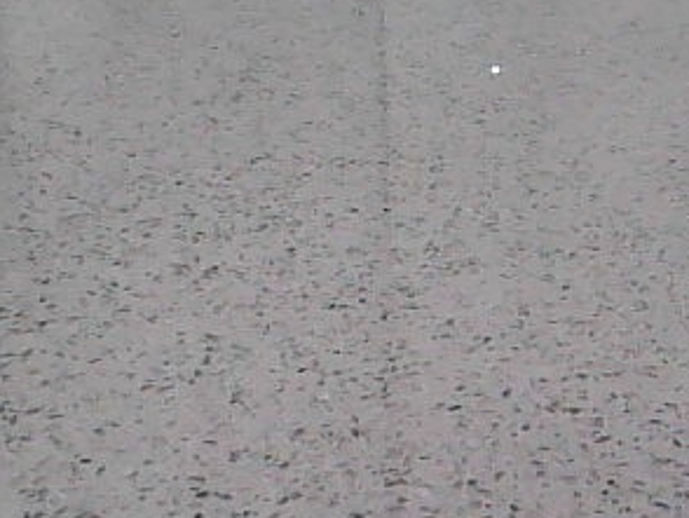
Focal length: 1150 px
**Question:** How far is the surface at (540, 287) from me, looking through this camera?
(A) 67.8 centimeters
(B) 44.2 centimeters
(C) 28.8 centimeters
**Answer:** C

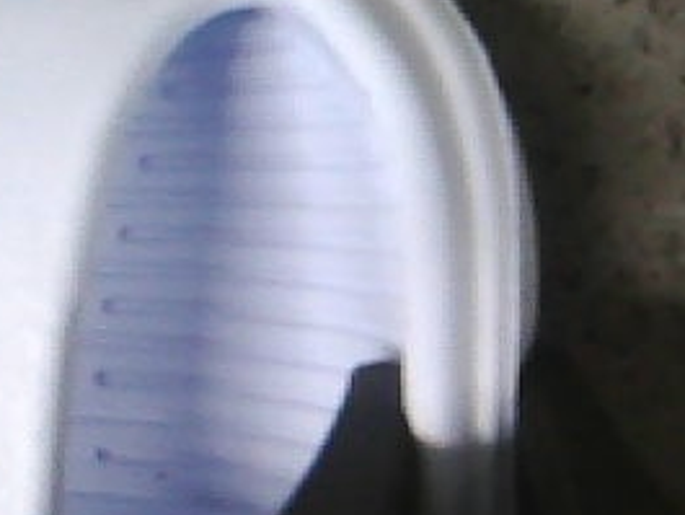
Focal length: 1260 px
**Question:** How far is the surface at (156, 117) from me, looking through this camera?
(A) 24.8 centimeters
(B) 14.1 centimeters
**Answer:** B

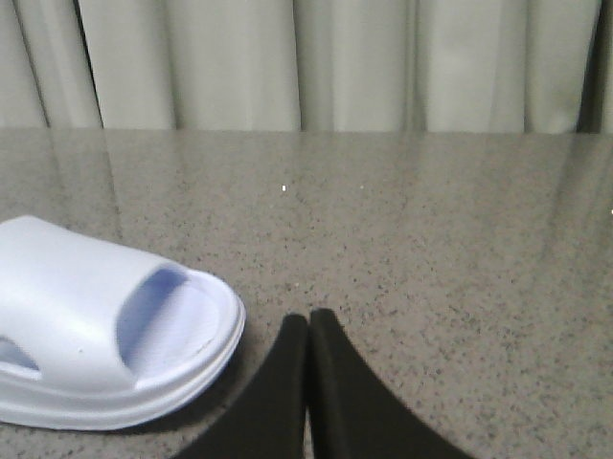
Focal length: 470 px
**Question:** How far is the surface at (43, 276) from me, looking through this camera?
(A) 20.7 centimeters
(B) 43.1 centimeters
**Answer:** A

